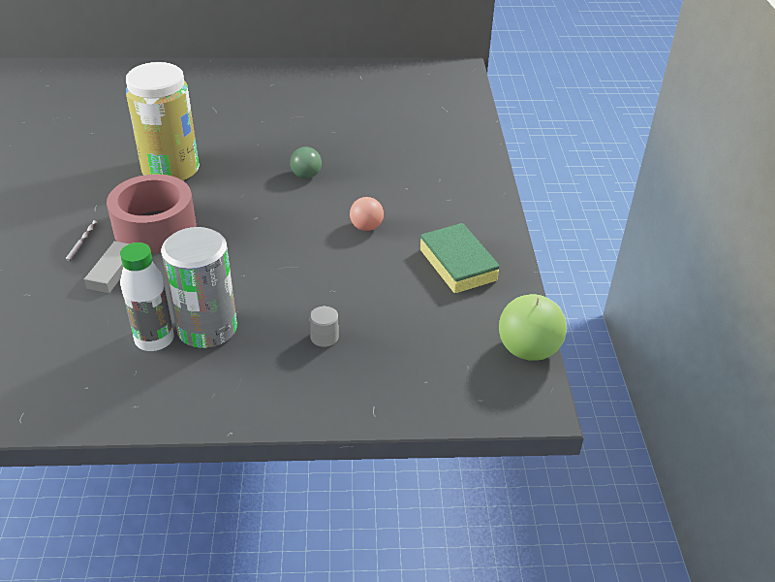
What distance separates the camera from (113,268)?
3.335ft

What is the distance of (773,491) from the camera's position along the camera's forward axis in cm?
115.1

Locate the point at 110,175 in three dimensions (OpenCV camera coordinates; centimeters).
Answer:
(-38.0, -15.9, 118.8)

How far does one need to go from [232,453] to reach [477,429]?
0.802 feet

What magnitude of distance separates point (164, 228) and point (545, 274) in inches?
45.85

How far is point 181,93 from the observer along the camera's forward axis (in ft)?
3.62

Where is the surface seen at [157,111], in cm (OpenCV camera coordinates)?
(-29.1, -22.7, 109.4)

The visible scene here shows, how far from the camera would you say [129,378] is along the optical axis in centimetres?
91.0

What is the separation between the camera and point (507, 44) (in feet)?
9.53

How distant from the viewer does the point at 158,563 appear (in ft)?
4.73

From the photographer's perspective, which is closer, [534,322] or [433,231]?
[534,322]

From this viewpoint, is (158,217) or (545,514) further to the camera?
(545,514)

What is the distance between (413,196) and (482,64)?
15.87 inches

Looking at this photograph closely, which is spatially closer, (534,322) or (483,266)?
(534,322)

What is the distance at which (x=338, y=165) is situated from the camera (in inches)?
47.93

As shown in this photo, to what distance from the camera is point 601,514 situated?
60.25 inches

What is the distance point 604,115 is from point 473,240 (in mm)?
1664
